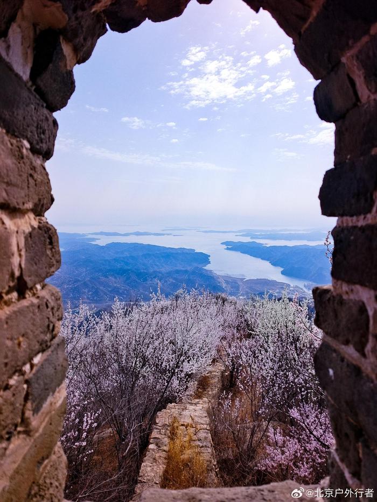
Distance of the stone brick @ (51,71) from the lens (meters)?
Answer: ~0.860 meters
